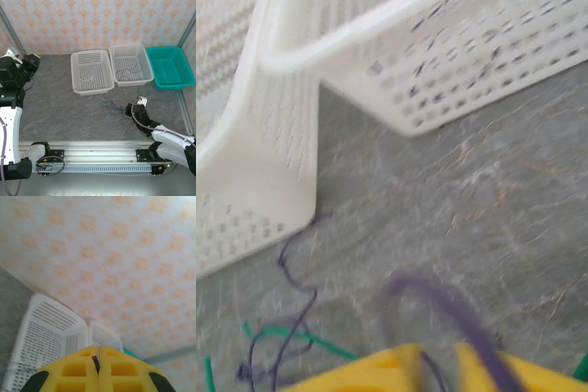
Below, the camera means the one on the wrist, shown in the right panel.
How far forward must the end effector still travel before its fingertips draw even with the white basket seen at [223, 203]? Projected onto the approach axis, the distance from the fingertips to the white basket seen at [223, 203] comes to 4.9 in.
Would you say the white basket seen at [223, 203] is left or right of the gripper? To grasp the white basket seen at [223, 203], the jaws have to slide left.
